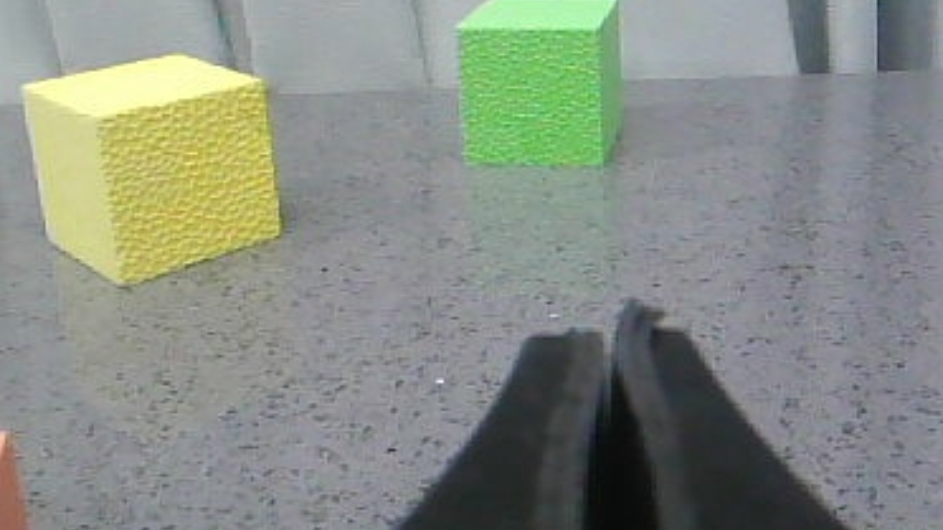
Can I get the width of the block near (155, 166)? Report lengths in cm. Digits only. 8.4
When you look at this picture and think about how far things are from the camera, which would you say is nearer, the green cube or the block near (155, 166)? block
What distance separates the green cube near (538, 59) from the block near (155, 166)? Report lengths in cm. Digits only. 15.7
